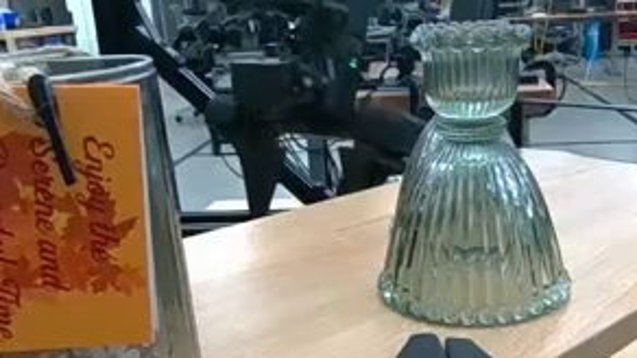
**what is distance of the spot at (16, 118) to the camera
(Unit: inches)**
5.2

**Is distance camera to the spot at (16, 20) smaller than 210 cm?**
no

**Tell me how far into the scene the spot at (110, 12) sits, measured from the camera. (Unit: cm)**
76.6

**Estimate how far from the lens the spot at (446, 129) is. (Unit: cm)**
24.4

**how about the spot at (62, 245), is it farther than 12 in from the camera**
no

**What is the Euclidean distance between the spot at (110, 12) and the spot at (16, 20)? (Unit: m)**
3.265

